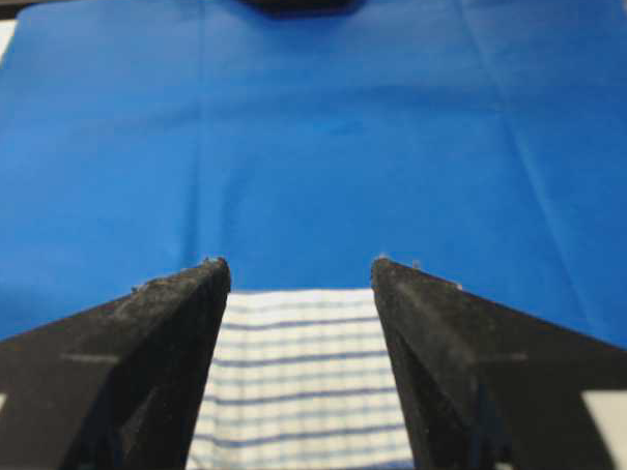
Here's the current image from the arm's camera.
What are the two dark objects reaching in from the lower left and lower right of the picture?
Gripper fingers
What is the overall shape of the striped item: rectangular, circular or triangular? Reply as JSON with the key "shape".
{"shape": "rectangular"}
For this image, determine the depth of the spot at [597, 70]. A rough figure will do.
Somewhere near 642 mm.
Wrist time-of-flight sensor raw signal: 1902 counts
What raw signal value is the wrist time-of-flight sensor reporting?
1902 counts
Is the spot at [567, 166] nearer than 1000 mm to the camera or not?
Yes
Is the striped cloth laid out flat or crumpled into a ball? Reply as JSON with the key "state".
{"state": "laid out flat"}
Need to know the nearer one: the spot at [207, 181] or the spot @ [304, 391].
The spot @ [304, 391] is in front.
